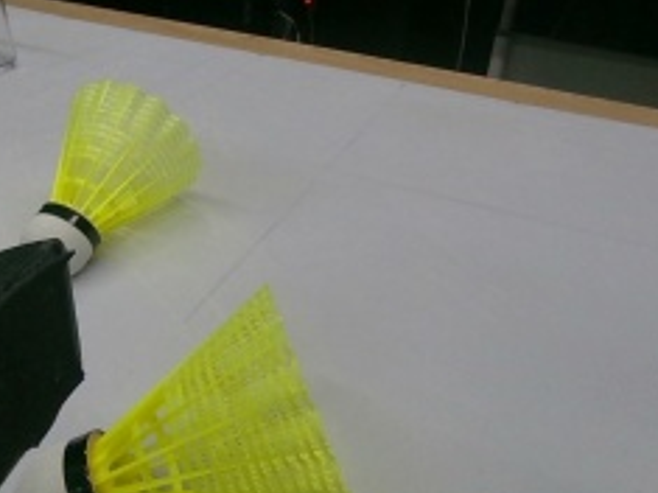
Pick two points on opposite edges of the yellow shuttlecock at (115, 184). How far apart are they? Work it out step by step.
Real size ≈ 4.5 cm
Opposite edges: (58, 163), (163, 202)
Size in pixels = √((163 − 58)² + (202 − 163)²) = 112 px
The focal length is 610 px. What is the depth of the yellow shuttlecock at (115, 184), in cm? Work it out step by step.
Distance from the camera = focal length × real size ÷ size in pixels = 610 × 4.5 ÷ 112 = 24.5 cm
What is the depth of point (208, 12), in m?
1.512
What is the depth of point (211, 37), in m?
0.538
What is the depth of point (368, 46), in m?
1.766
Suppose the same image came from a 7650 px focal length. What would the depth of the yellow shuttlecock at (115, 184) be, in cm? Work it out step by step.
Distance from the camera = focal length × real size ÷ size in pixels = 7650 × 4.5 ÷ 112 = 307.4 cm
